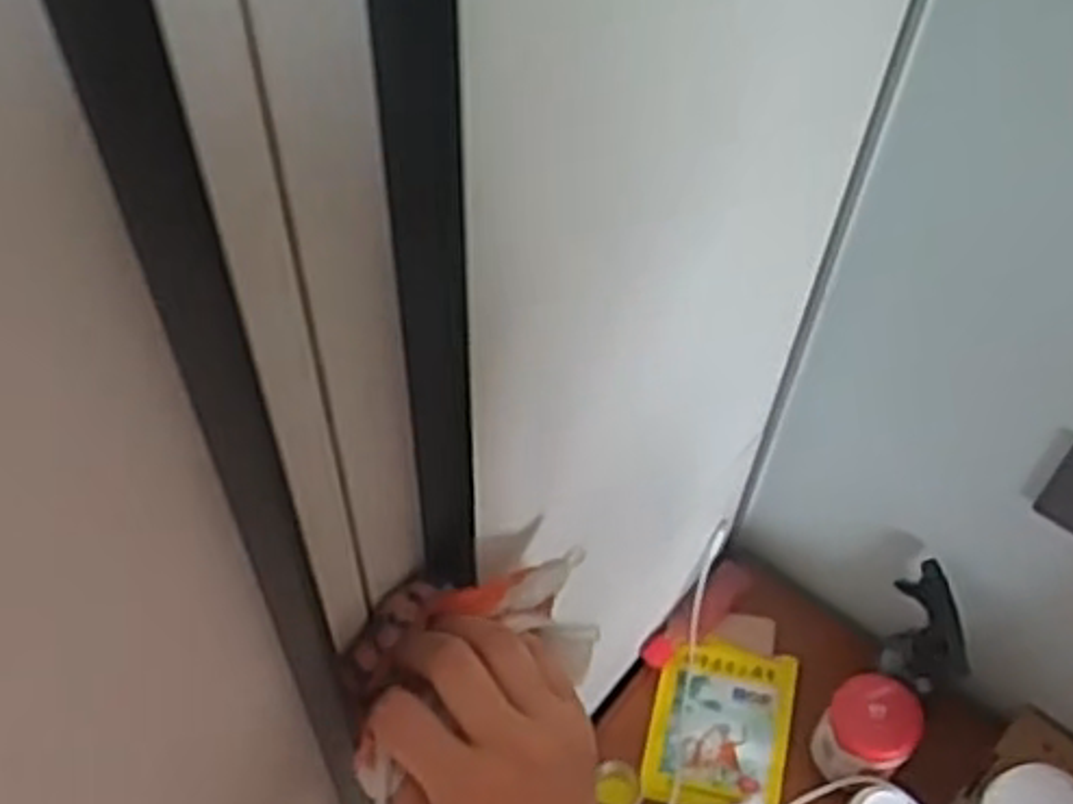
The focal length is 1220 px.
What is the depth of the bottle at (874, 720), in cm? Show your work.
Endpoints: (813, 731), (924, 730)
Physical size ≈ 8.8 cm
Apparent size = sqrt((924 - 813)^2 + (731 - 730)^2) = 111 px
Distance from the camera = focal length * physical size / apparent size = 1220 * 8.8 / 111 = 96.7 cm
